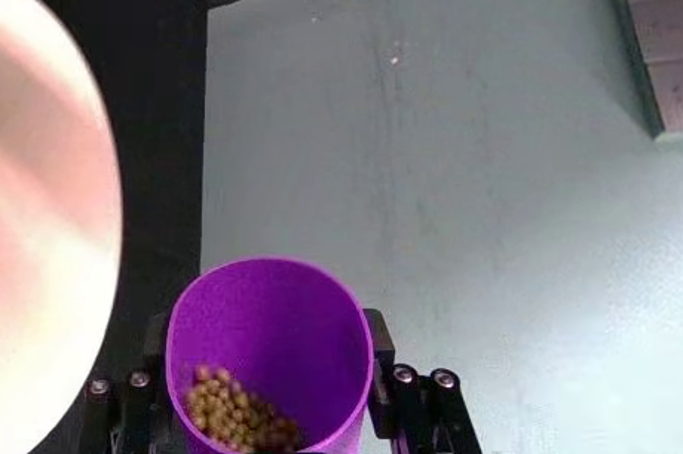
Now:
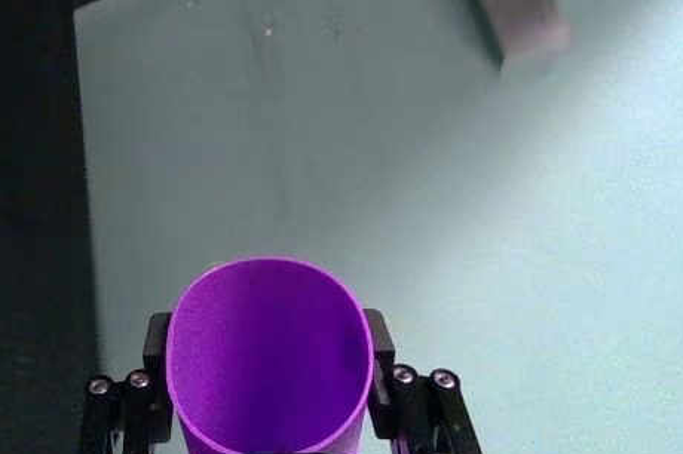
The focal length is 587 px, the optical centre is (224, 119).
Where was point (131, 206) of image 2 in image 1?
[230, 216]
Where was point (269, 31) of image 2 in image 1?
[396, 59]
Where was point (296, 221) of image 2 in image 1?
[398, 264]
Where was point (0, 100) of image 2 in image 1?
[138, 124]
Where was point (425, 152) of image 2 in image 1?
[552, 216]
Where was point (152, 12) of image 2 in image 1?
[277, 21]
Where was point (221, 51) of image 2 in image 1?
[344, 72]
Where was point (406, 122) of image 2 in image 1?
[535, 180]
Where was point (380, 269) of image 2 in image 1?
[483, 332]
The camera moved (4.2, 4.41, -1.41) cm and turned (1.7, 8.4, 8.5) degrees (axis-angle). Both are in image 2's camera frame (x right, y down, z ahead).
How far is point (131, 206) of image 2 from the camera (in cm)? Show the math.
Same point in image 1: (230, 216)
Lens distortion: small
Without the rotation = (230, 216) rotated by (-1.7, -8.4, -8.5) degrees = (159, 239)
Parallax in y = 239 - 206 = 33 px
Pixels from centre = 239 - 119 = 120 px
Depth = (focal length * move down - pixels from centre * move ahead) / parallax = (587 * 4.41 - 120 * (-1.41)) / 33 = (2588.67 - (-169.2)) / 33 = 2757.87 / 33 = 83.6 cm
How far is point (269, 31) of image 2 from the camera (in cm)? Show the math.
Same point in image 1: (396, 59)
Lens distortion: small
Without the rotation = (396, 59) rotated by (-1.7, -8.4, -8.5) degrees = (297, 60)
Parallax in y = 60 - 31 = 29 px
Pixels from centre = 60 - 119 = -59 px
Depth = (focal length * move down - pixels from centre * move ahead) / parallax = (587 * 4.41 - (-59) * (-1.41)) / 29 = (2588.67 - 83.19) / 29 = 2505.48 / 29 = 86.4 cm
